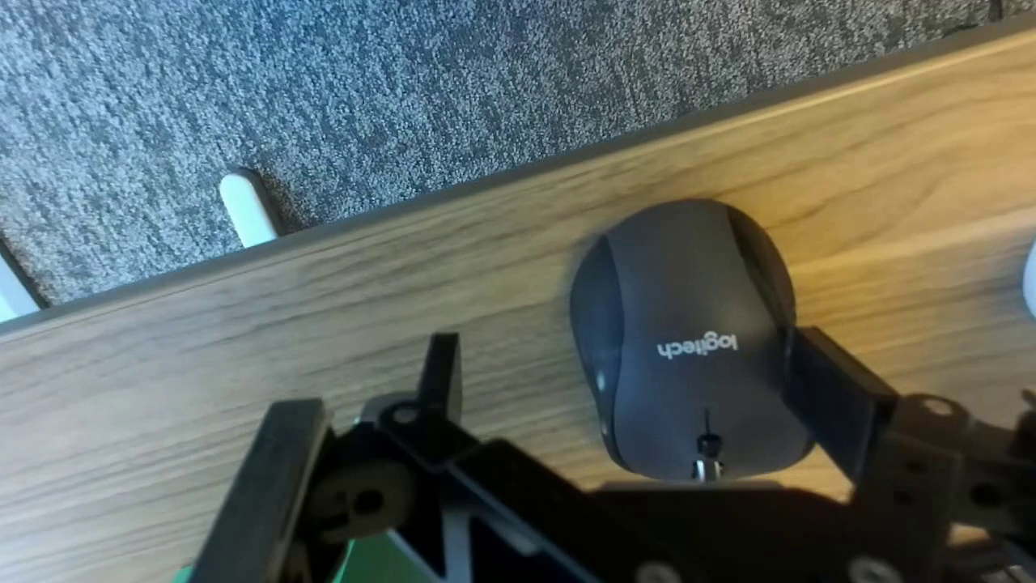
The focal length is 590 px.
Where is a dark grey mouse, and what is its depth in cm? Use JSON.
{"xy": [688, 315], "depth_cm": 15.9}
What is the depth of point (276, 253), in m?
0.203
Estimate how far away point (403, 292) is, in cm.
20.3
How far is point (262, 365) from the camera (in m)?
0.218
